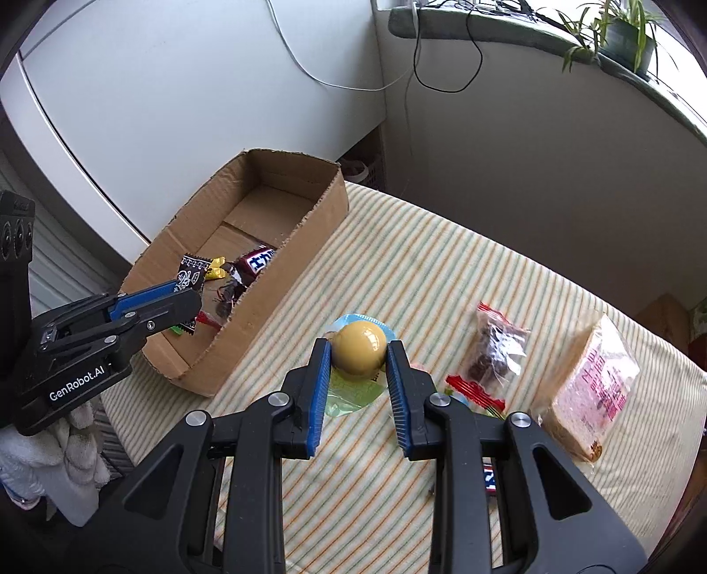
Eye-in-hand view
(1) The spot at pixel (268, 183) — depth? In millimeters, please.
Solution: It's 342 mm away.
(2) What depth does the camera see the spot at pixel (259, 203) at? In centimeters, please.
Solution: Looks like 32.7 cm.
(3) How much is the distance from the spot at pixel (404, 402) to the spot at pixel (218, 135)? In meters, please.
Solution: Close to 0.401 m.
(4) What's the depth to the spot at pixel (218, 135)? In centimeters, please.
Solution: Depth: 31.6 cm.
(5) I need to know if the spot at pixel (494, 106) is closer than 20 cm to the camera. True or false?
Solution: false
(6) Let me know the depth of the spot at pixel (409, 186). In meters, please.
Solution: I'd say 0.771 m.
